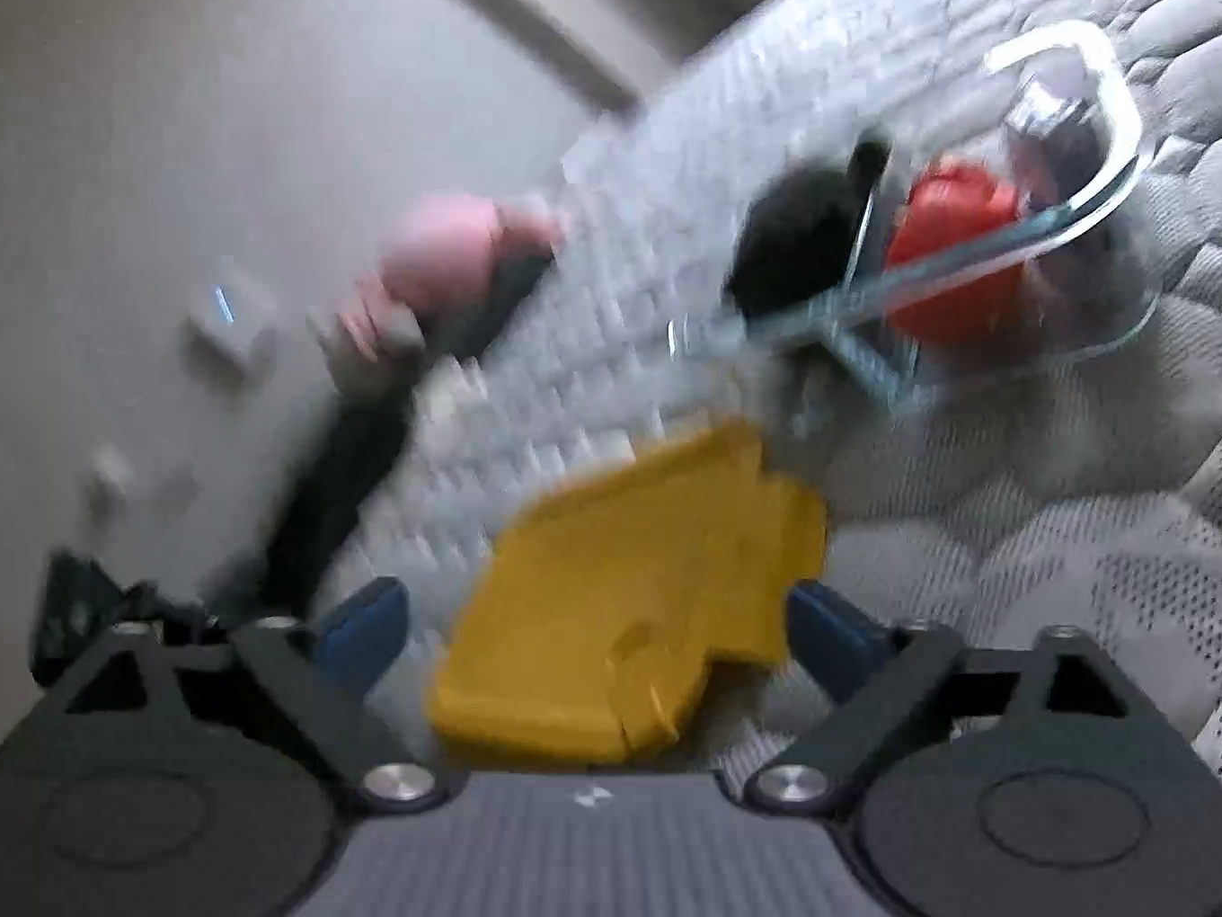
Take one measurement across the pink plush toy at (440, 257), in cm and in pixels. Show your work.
Actual size ≈ 34.5 cm
Endpoints: (342, 325), (512, 208)
Apparent size = √((512 - 342)² + (325 - 208)²) = 206 px
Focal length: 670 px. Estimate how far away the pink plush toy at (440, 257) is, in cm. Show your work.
Depth = focal length · actual size / apparent size = 670 · 34.5 / 206 = 112.2 cm
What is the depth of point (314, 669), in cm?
7.7
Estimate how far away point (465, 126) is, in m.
1.477
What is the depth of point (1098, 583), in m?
0.119
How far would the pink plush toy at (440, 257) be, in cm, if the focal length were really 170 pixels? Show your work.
Depth = focal length · actual size / apparent size = 170 · 34.5 / 206 = 28.5 cm
